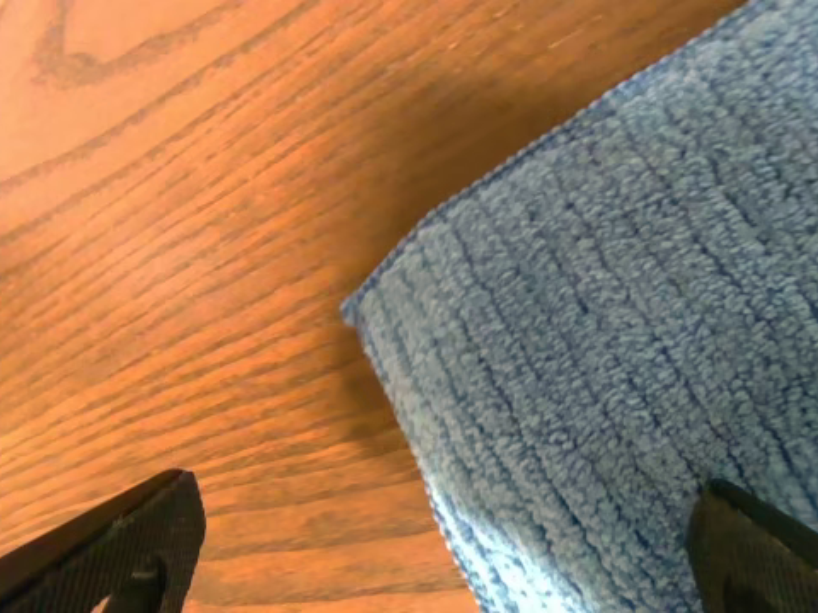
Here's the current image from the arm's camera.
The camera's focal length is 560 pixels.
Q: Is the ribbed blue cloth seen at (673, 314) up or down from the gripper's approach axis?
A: up
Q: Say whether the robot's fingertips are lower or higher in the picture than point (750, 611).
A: higher
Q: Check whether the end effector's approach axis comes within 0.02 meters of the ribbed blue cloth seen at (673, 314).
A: no
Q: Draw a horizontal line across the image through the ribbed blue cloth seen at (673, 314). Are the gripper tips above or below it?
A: below
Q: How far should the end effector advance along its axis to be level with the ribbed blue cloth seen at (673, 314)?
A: 0.016 meters
